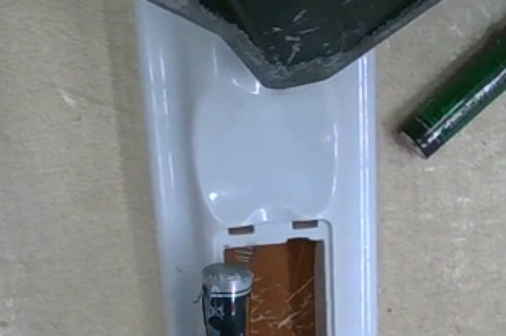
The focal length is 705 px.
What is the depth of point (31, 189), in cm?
16.0
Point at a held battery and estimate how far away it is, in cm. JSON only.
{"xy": [225, 302], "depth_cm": 13.8}
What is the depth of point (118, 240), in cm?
16.5
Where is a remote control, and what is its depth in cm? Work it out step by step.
Location: (264, 151)
Edges: (157, 229), (376, 226)
Size in the image = √((376 - 157)² + (229 - 226)²) = 219 px
True size ≈ 4.8 cm
Distance = focal length · true size / size in the image = 705 · 4.8 / 219 = 15.5 cm
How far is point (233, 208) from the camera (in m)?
0.144
